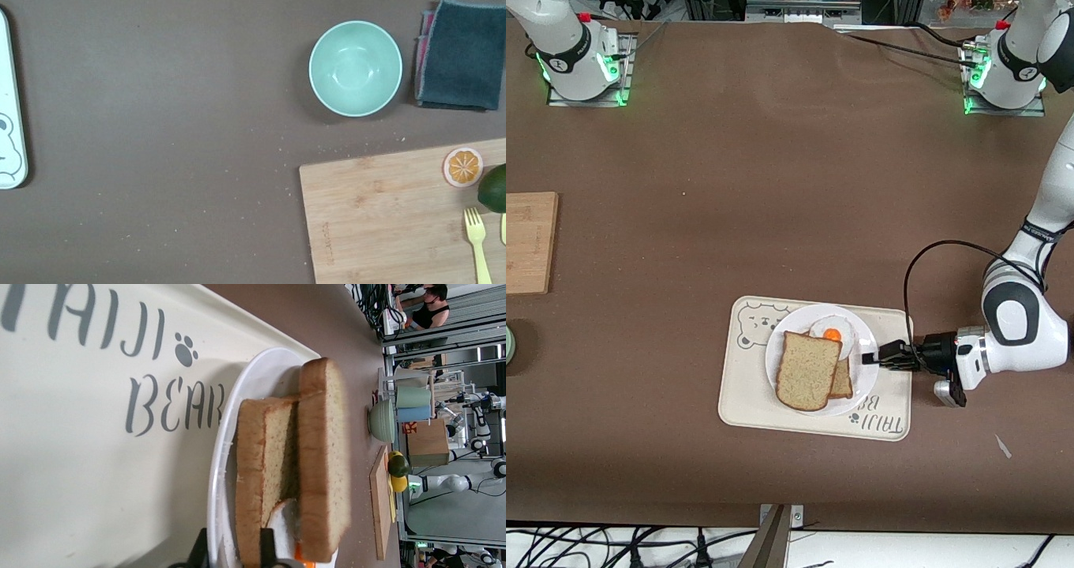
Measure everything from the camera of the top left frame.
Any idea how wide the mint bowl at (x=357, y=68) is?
12.1 cm.
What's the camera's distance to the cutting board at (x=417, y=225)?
59.1 cm.
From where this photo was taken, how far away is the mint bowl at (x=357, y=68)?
55.3 cm.
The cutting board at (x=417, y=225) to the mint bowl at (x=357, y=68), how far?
24.3 cm.
